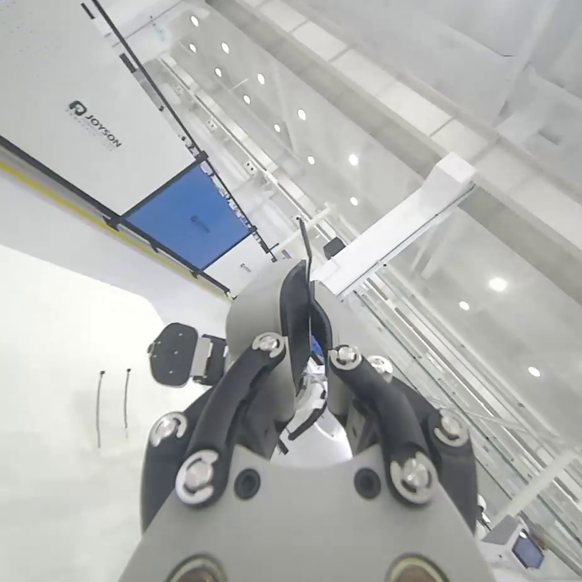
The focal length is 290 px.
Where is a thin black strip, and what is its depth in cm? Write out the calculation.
Pixel: (199, 159)
Edge pixels: (124, 218), (205, 154)
Span in the image = √((205 − 124)² + (218 − 154)²) = 103 px
Physical span ≈ 87.9 cm
Distance from the camera = focal length × physical span ÷ span in the image = 290 × 87.9 ÷ 103 = 247.5 cm
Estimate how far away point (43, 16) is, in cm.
134.1
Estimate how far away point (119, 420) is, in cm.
43.7
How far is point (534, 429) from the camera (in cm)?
432.0
